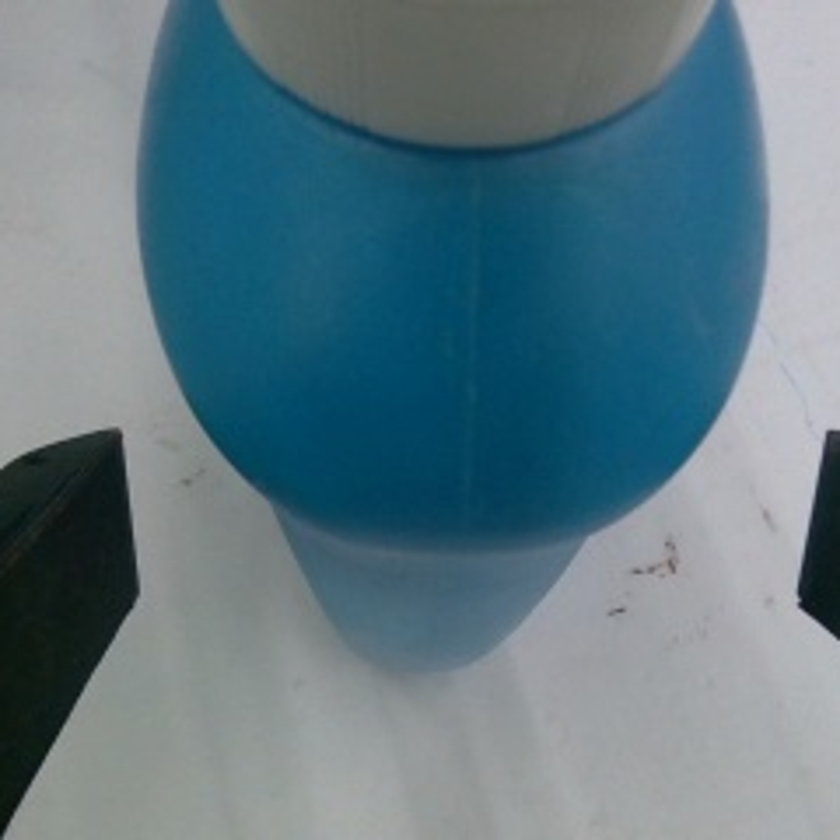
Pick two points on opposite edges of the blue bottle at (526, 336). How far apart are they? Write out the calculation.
Physical size: about 4.5 cm
Opposite edges: (162, 336), (750, 336)
Size in pixels = 750 - 162 = 588 px
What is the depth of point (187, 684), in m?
0.199
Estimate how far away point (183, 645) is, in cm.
20.2
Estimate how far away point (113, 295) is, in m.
0.240
